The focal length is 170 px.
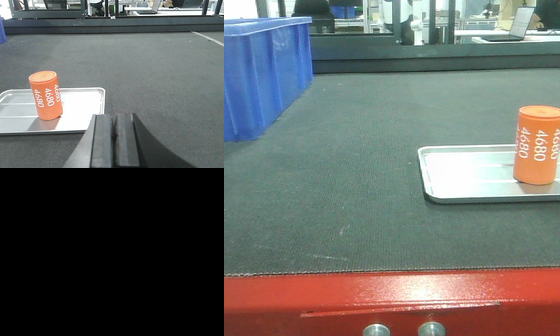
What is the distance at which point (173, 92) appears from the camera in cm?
40.7

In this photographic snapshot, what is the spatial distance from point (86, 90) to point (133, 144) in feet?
1.104

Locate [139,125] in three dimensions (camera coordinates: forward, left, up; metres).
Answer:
(0.098, -0.015, -0.027)

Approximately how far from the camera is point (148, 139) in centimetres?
8.5

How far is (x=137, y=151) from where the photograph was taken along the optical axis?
0.079 m

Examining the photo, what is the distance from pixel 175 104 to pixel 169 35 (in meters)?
0.648

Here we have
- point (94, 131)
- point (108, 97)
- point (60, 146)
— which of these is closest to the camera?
point (94, 131)

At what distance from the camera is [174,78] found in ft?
1.559

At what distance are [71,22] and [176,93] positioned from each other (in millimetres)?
777

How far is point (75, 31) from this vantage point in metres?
1.001

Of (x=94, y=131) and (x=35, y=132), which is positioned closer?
(x=94, y=131)

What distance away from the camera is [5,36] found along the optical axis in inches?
32.67

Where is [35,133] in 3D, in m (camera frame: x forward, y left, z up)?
(0.291, 0.128, -0.093)

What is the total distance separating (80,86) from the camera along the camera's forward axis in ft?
1.456

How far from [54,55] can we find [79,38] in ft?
0.886

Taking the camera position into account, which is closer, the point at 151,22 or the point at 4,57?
the point at 4,57

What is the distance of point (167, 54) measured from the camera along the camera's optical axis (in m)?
0.650

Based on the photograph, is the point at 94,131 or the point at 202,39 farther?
the point at 202,39

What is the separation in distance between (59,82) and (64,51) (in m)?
0.269

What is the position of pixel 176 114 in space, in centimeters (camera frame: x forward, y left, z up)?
(33.7, -12.4, -6.9)

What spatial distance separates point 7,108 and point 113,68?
0.306 metres

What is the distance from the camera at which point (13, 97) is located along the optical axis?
39.6 centimetres

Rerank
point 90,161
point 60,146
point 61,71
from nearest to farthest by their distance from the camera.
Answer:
point 90,161
point 60,146
point 61,71
